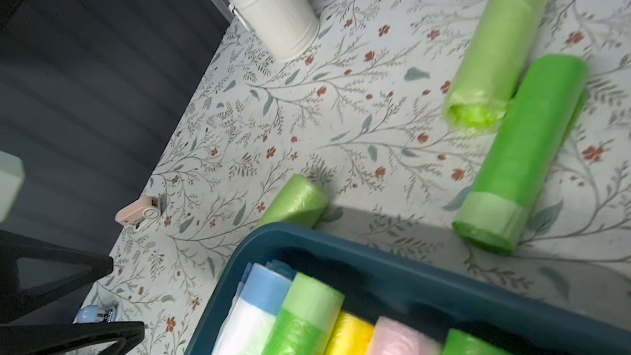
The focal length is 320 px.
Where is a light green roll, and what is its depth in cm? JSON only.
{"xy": [490, 70], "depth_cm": 26.5}
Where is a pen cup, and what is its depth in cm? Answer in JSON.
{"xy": [274, 10], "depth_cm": 44.0}
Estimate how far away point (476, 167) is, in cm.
28.9
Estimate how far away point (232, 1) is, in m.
0.439
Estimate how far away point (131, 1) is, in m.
0.613
